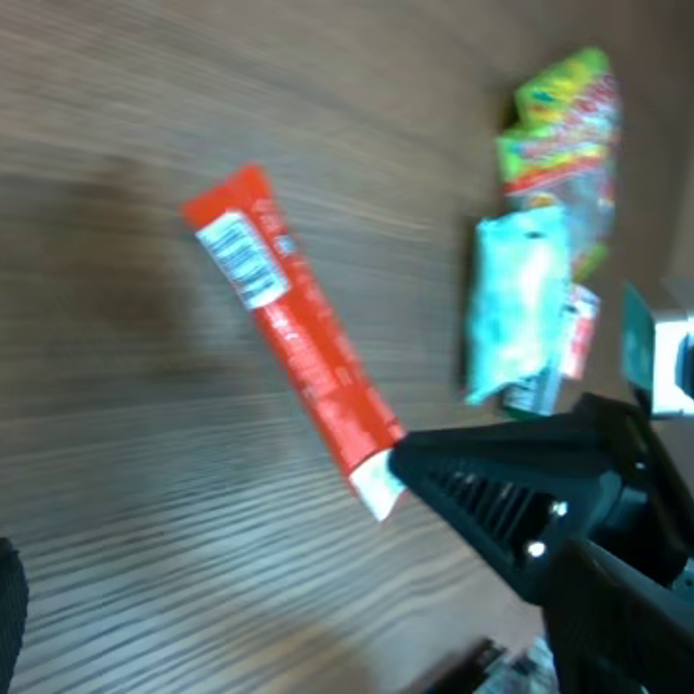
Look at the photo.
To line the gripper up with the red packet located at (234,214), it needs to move 1.8 cm to the left.
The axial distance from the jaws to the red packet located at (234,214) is 14.0 cm.
